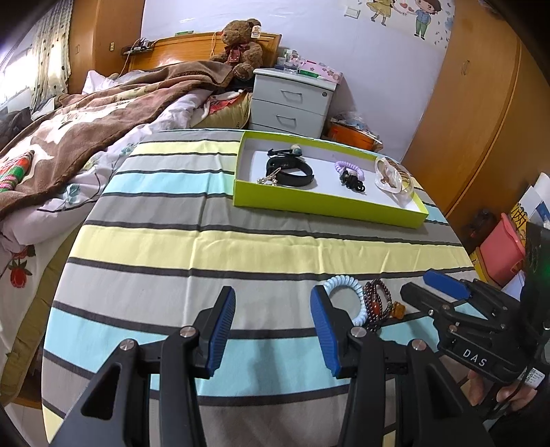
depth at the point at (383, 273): 20.5 cm
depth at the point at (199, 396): 10.7 cm
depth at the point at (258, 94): 87.9 cm
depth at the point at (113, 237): 17.4 cm
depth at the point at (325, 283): 17.7 cm
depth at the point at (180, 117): 55.0 cm
